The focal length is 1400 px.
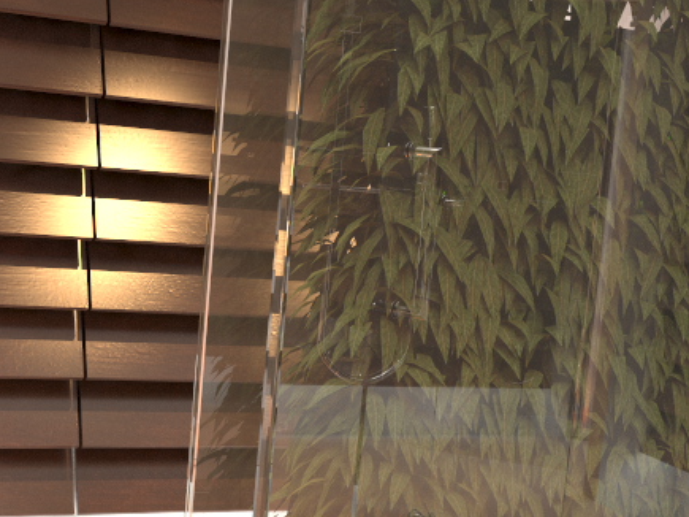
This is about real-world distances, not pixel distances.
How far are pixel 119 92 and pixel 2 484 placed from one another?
110 cm

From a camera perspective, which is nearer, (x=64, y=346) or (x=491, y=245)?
(x=491, y=245)

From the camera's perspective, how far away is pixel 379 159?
1.99 meters

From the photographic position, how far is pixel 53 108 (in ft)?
12.6

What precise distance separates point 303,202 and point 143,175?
2.07 meters

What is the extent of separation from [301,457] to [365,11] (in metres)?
0.63

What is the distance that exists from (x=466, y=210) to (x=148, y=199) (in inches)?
79.7

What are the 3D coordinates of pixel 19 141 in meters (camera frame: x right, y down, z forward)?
(-0.84, -0.30, 3.76)

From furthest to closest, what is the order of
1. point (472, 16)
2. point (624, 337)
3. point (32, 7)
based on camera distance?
point (32, 7) > point (624, 337) > point (472, 16)

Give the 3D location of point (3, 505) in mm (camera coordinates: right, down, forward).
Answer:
(-908, 662, 3839)

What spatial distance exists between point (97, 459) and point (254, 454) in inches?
82.1

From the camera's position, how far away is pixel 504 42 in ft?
6.68

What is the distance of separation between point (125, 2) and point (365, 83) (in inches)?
78.8

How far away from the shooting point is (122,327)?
156 inches

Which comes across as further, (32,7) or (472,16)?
(32,7)

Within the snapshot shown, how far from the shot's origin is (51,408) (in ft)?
12.8

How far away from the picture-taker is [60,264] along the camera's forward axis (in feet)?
12.7

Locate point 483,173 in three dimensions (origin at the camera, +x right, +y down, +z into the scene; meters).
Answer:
(0.20, -0.12, 2.05)

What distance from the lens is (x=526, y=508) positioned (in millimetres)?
2139

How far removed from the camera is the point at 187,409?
13.2 feet

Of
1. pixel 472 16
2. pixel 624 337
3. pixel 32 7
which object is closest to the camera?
pixel 472 16

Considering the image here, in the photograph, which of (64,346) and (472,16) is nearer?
(472,16)

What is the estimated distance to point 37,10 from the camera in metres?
3.72
